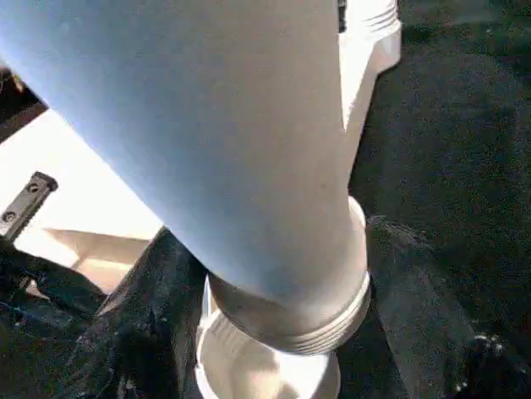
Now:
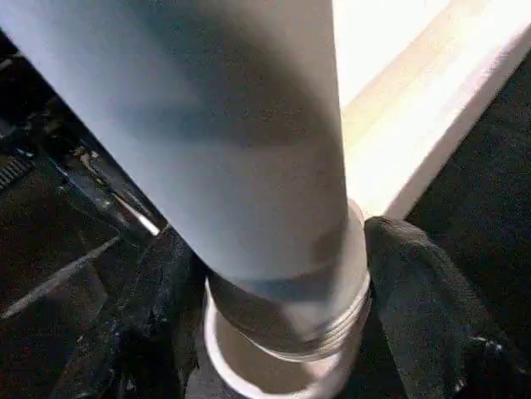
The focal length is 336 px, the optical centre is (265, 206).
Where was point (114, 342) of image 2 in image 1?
on the gripper
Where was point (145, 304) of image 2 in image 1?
on the gripper
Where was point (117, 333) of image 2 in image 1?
on the gripper
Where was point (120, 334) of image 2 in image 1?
on the gripper
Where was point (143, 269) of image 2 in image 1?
on the gripper
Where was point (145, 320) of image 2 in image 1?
on the gripper
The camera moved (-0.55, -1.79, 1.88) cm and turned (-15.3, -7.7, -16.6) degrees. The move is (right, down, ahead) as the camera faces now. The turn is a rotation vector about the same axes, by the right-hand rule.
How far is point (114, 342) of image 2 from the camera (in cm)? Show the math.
In image 1: it moves with the camera, so can't triangulate
Depth ≈ 5.9 cm
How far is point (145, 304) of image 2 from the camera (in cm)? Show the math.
In image 1: it moves with the camera, so can't triangulate
Depth ≈ 6.5 cm
